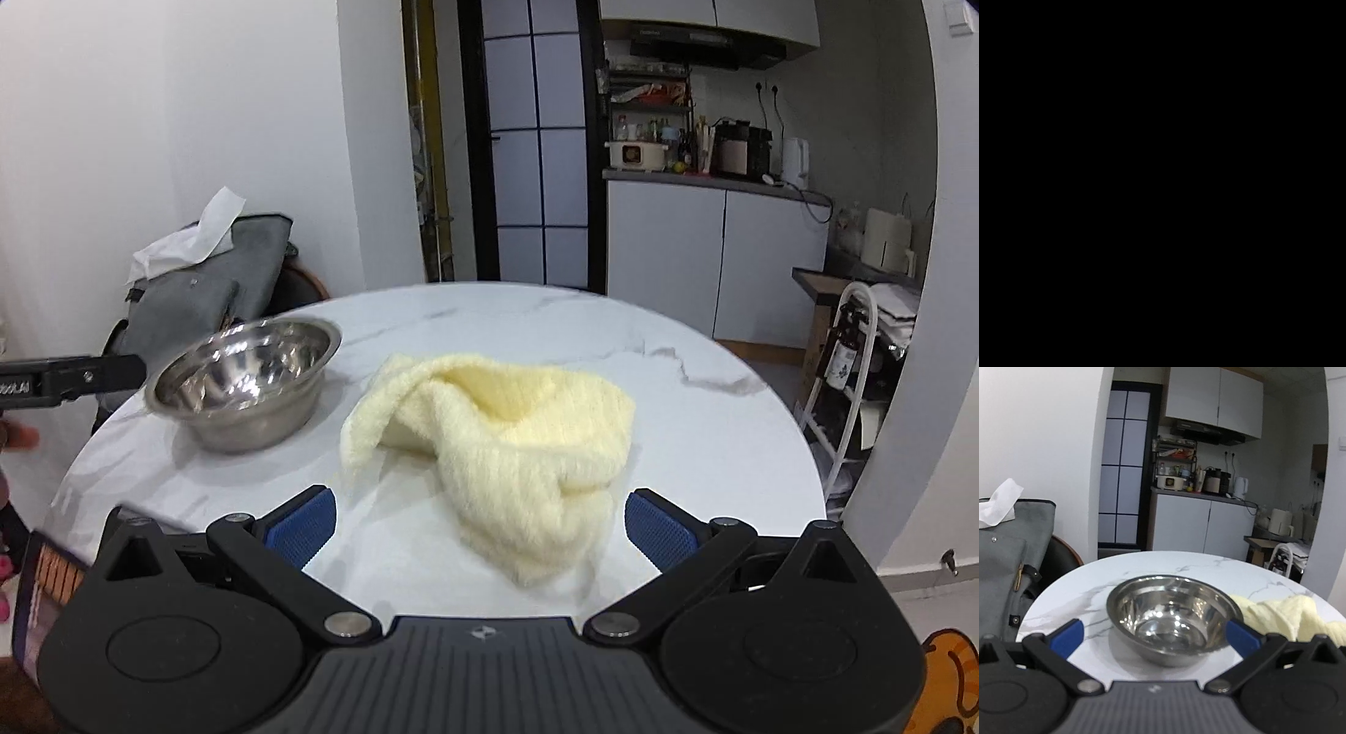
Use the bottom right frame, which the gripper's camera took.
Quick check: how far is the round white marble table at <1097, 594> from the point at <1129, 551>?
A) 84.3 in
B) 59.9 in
A
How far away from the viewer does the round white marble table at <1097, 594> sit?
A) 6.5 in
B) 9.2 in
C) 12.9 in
C
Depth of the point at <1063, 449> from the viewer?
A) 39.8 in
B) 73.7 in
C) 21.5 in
C
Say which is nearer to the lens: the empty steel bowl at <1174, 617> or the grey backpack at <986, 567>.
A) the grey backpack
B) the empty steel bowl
B
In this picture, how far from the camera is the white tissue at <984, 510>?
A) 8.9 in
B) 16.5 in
B
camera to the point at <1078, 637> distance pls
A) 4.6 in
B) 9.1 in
A
